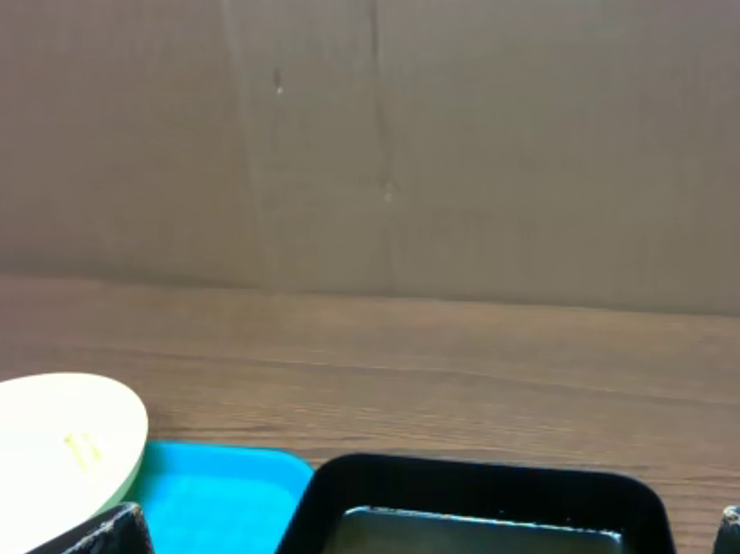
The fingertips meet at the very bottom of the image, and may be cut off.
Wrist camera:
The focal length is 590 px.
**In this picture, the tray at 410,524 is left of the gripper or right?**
Left.

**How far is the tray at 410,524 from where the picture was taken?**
34.1 cm.

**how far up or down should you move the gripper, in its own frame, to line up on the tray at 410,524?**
17.7 cm down.

